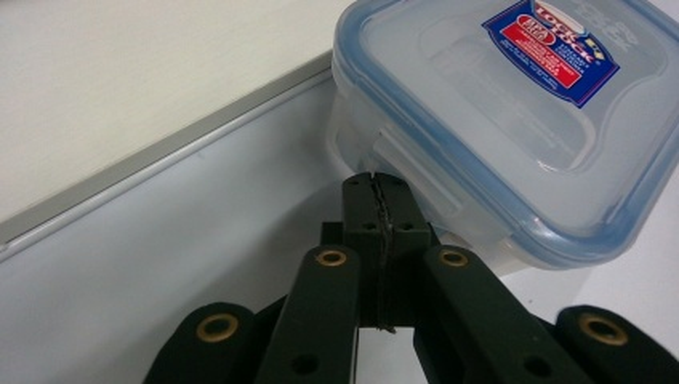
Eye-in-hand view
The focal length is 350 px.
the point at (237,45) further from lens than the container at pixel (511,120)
Yes.
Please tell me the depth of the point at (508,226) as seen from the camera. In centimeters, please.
It's 8 centimeters away.
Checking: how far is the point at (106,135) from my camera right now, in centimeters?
Around 11 centimeters.
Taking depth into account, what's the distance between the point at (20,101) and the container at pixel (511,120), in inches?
Roughly 6 inches.
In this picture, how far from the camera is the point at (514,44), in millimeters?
Looks like 109 millimeters.
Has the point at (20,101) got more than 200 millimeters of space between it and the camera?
No.
